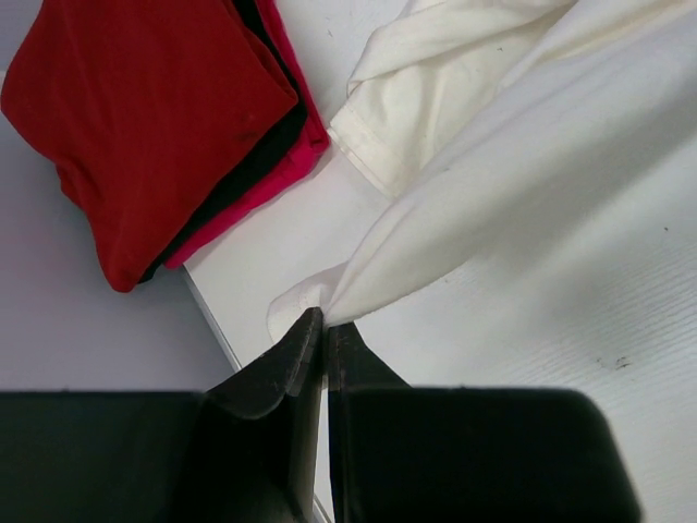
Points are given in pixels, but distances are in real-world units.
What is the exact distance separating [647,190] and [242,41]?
0.880ft

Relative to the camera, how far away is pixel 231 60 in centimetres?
28.4

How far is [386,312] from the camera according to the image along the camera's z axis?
1.108ft

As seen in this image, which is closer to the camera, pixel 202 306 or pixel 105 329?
pixel 105 329

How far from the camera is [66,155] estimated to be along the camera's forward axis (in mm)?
404

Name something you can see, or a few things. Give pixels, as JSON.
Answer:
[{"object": "cloth", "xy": [457, 206]}]

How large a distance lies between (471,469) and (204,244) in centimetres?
41.1

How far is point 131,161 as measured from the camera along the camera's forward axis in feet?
1.19

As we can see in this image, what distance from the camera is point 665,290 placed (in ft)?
0.81

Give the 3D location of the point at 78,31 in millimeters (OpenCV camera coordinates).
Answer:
(-219, -196, 347)

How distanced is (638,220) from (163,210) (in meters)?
0.33

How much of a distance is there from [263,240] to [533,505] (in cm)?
37.4

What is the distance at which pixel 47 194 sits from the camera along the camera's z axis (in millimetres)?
443

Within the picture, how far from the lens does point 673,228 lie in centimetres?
24.0

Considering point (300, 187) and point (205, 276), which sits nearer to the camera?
point (300, 187)

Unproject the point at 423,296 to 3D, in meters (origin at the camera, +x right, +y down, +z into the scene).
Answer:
(0.059, 0.022, 0.321)

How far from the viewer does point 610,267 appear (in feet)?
0.85
